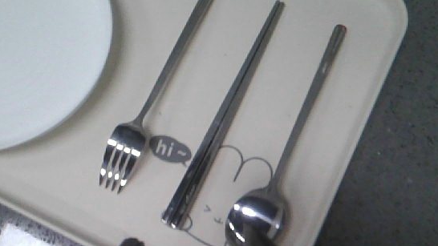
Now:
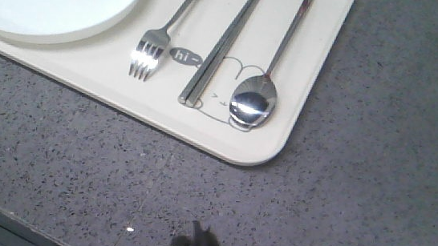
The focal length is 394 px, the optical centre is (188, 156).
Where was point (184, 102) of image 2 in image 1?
[169, 224]
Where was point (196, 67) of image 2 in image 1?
[183, 166]
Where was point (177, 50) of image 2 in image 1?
[159, 139]
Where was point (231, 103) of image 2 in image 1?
[228, 223]
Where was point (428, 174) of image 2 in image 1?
out of view
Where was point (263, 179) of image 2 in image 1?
out of view
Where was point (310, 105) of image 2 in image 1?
[331, 215]
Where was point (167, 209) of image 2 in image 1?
out of view
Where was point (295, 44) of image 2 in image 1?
[314, 116]
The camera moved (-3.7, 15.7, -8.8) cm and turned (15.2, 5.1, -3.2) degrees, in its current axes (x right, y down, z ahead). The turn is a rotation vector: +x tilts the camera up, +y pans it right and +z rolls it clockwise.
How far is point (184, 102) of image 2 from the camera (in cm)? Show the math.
Match in image 1: (169, 224)
Lens distortion: small
Without the rotation = (169, 224) rotated by (-15.2, -5.1, 3.2) degrees = (123, 339)
Disparity in y = 339 - 102 = 237 px
Pixels from centre = 339 - 156 = 183 px
Depth = (focal length · move down - pixels from centre · move ahead) / disparity = (394 · 15.7 - 183 · (-8.8)) / 237 = (6185.8 - (-1610.4)) / 237 = 7796.2 / 237 = 32.9 cm
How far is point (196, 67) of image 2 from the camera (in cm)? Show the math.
Match in image 1: (183, 166)
Lens distortion: small
Without the rotation = (183, 166) rotated by (-15.2, -5.1, 3.2) degrees = (143, 273)
Disparity in y = 273 - 67 = 206 px
Pixels from centre = 273 - 156 = 117 px
Depth = (focal length · move down - pixels from centre · move ahead) / disparity = (394 · 15.7 - 117 · (-8.8)) / 206 = (6185.8 - (-1029.6)) / 206 = 7215.4 / 206 = 35.0 cm
